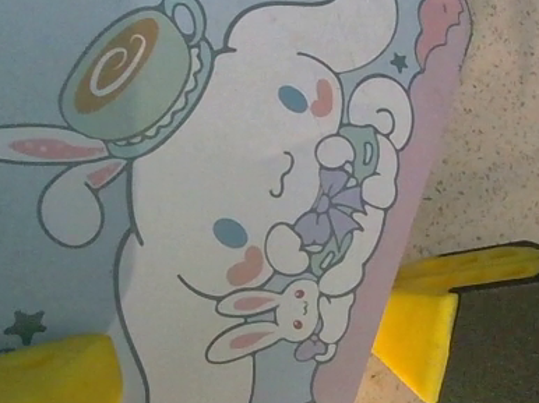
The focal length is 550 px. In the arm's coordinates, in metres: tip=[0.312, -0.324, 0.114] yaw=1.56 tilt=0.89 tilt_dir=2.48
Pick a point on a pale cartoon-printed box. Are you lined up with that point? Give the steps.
Pale cartoon-printed box: pixel (168, 112)
Spot straight below the gripper: (257, 345)
Gap right in the image ~ -0.025 m
Gap up in the image ~ 0.047 m
Image right, in the arm's axes = (cos(yaw), sin(yaw)) = (cos(1.56), sin(1.56)) = (0.011, 1.000)
Image up, in the arm's axes = (-sin(yaw), cos(yaw)) = (-1.000, 0.011)
Move = gap right * image right + gap up * image up = -0.025 * (0.011, 1.000) + 0.047 * (-1.000, 0.011) = (-0.047, -0.024) m
New position = tip + move = (0.312, -0.324) + (-0.047, -0.024) = (0.265, -0.348) m
Length of the move = sqrt((-0.047)**2 + (-0.024)**2) = 0.053 m
Lined up (within 0.02 m)? 0.053 >= 0.02, so no
